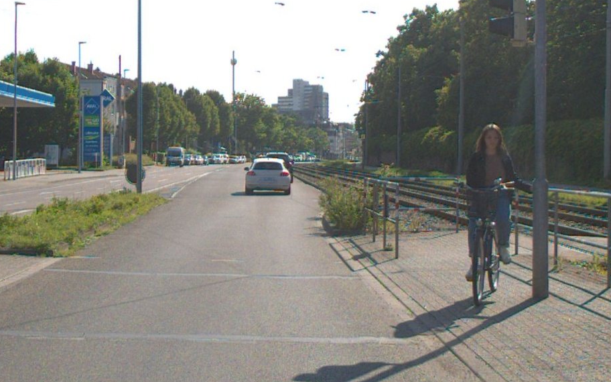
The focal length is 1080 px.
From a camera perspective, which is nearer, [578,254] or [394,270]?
[394,270]

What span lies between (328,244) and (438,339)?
9.40 m

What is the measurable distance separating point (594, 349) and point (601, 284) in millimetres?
3915

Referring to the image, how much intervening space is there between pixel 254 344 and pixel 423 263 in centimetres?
667

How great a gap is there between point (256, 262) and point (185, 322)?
5.45 meters

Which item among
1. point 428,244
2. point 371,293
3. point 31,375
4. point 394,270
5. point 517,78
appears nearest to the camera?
point 31,375

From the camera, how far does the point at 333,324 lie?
987cm

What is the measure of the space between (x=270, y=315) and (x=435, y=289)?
269 cm

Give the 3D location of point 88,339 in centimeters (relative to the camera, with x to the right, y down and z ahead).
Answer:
(-179, 117, 884)

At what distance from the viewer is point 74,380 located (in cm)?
726

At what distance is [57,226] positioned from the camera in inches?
722

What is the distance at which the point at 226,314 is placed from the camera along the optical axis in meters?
10.3

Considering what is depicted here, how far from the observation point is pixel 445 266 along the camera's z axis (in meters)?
14.6

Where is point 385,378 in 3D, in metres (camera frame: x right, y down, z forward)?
(0.54, 1.23, 7.55)

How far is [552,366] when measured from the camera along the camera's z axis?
26.3ft

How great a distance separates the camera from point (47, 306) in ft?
35.0

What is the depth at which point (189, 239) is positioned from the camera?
1881cm

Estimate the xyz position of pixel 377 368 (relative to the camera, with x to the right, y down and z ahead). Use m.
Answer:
(0.51, 1.22, 7.92)

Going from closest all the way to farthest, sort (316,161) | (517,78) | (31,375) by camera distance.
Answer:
1. (31,375)
2. (316,161)
3. (517,78)

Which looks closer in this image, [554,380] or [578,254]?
[554,380]

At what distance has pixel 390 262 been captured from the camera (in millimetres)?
15335

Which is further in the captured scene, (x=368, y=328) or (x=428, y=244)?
(x=428, y=244)

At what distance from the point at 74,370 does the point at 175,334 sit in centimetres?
168
